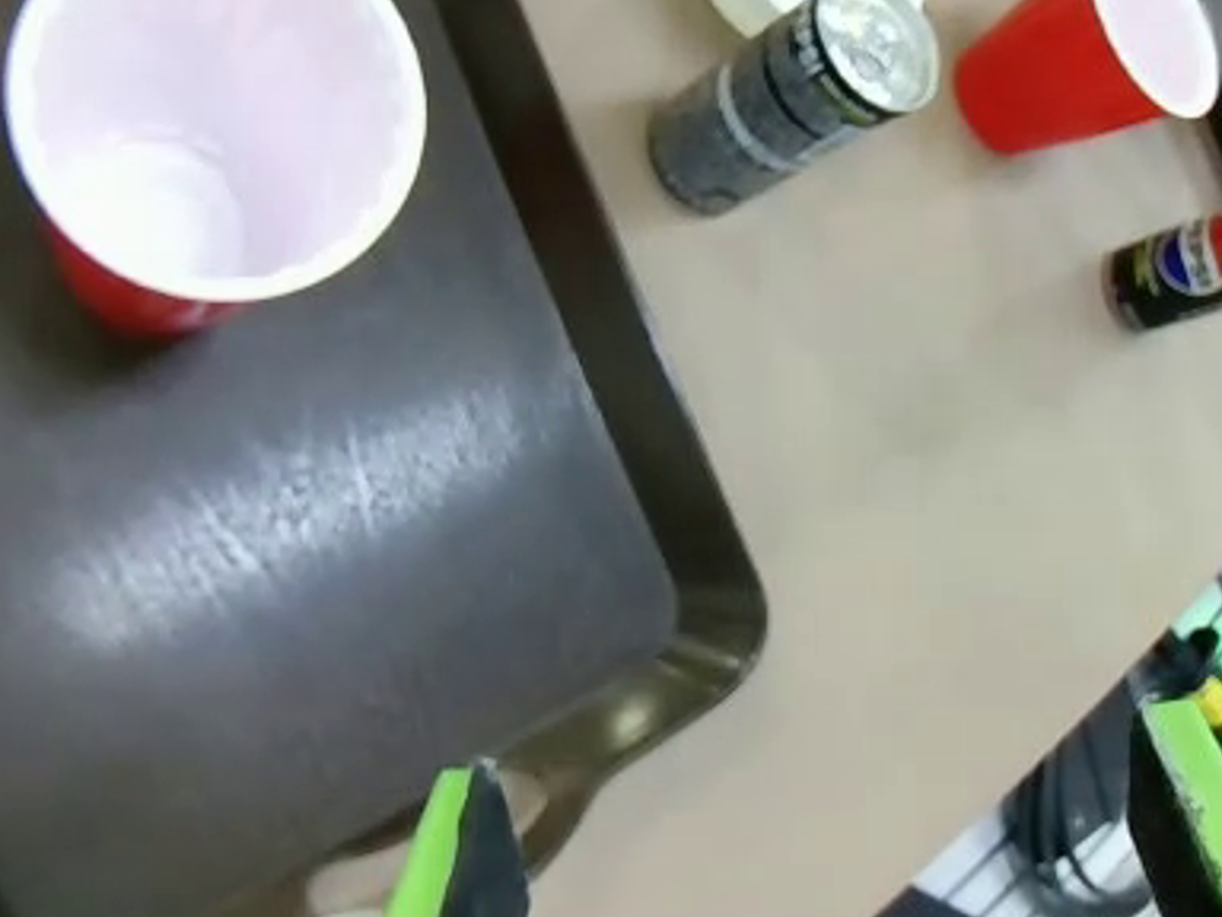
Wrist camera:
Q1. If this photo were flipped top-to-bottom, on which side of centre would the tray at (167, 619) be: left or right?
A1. left

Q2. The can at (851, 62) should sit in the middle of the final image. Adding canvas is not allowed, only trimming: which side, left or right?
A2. left

